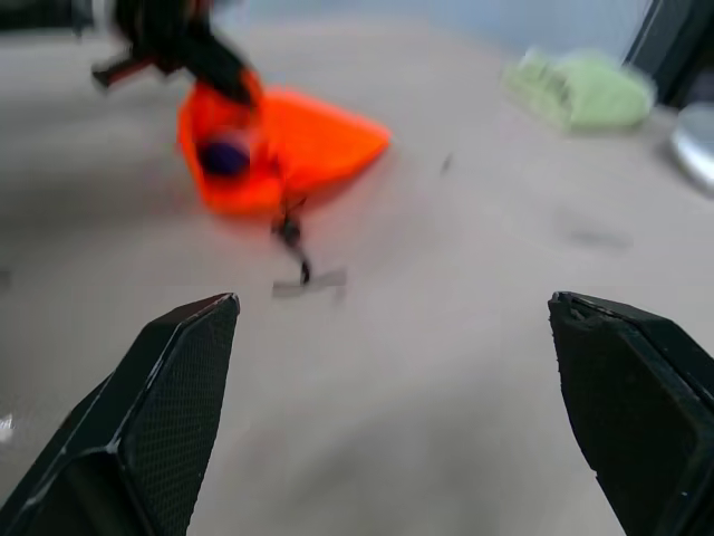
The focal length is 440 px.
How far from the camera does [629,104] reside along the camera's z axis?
1.647ft

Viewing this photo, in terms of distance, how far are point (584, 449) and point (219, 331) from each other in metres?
0.075

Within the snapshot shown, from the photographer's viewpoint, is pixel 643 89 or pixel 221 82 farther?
pixel 643 89

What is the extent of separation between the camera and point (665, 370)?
0.210ft

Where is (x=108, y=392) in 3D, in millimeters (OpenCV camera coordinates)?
(-35, 18, 62)

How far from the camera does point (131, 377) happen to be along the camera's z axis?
0.064 meters

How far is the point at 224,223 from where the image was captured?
0.313 m

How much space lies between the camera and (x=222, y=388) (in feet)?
0.291

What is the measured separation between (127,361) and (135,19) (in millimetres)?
326

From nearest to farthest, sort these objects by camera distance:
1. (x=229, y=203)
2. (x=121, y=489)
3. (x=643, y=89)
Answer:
(x=121, y=489) → (x=229, y=203) → (x=643, y=89)

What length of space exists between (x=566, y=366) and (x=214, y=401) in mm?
71

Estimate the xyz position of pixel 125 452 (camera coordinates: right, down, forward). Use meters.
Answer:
(-0.029, 0.024, 0.056)

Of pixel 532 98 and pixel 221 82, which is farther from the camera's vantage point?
pixel 532 98

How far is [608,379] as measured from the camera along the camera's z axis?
0.074m

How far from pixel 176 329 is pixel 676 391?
7.6 centimetres

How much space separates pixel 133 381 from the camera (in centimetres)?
6.3

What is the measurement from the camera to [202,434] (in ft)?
0.251

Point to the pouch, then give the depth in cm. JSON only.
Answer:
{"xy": [280, 146], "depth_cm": 36.0}
